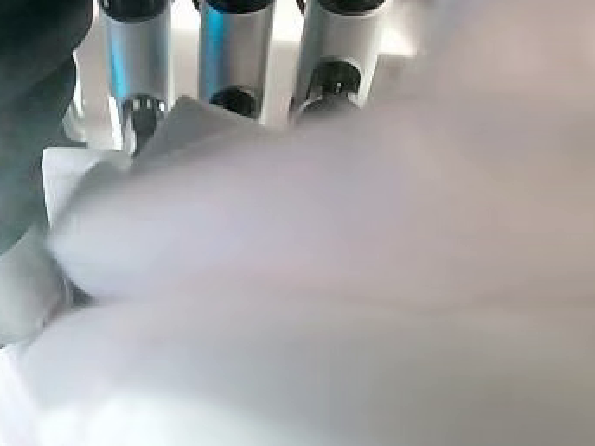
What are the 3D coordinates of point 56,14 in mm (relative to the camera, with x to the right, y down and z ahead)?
(-27, -24, 58)

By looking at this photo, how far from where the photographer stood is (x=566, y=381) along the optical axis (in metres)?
0.105

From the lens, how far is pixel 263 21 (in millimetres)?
130

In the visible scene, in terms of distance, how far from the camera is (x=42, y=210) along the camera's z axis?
0.277 feet

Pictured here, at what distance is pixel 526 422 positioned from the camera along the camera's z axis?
101 mm

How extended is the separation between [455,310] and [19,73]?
84 mm

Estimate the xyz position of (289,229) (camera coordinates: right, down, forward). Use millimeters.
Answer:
(-2, 1, 101)

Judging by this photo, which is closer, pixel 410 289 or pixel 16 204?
pixel 16 204

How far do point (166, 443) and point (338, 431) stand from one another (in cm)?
3.1

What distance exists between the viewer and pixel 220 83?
5.60 inches

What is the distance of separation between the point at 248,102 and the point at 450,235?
0.216ft

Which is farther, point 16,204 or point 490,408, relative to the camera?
point 490,408

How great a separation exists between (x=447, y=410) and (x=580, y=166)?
0.059 m

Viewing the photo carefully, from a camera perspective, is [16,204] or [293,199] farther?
[293,199]

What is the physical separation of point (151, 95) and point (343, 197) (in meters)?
0.061

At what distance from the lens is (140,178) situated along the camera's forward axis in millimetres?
100

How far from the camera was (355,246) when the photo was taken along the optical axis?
10.4 centimetres

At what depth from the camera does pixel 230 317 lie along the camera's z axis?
0.105 metres

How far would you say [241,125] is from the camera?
11.5 centimetres

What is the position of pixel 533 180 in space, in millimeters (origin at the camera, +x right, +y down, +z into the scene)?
(44, -8, 120)

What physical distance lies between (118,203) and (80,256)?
12 mm
